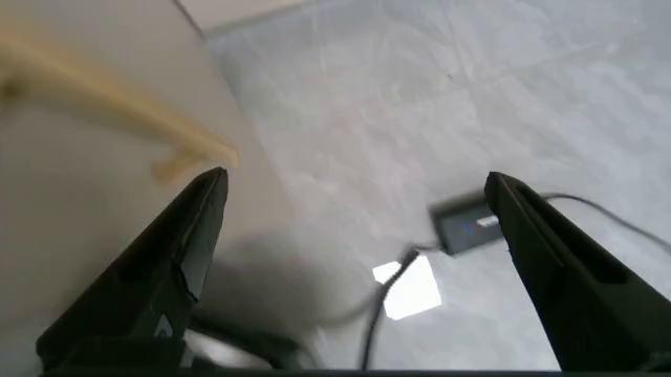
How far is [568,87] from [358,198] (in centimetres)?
54.8

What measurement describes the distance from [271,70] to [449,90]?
0.399 meters

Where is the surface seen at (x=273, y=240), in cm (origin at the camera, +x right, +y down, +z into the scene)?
(-13.2, 11.4, 72.9)

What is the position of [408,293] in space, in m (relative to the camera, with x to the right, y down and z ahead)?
(0.158, 0.233, 0.744)

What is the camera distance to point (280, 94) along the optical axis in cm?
74.8

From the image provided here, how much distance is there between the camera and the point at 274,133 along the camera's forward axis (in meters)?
0.741

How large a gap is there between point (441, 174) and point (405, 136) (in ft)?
0.382

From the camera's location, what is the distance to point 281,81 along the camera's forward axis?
75.0 centimetres

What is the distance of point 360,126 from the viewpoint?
75.6 cm

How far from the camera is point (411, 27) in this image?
0.772 m

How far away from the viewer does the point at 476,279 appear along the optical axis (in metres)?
0.754

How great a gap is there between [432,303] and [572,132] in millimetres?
504

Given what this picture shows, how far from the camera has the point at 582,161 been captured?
0.783m

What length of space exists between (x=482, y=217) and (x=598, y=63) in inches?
18.08

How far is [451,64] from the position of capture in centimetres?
77.3

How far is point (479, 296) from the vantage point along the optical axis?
754 mm

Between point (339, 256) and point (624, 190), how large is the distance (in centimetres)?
67.5

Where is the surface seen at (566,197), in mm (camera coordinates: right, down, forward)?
(528, 25, 781)
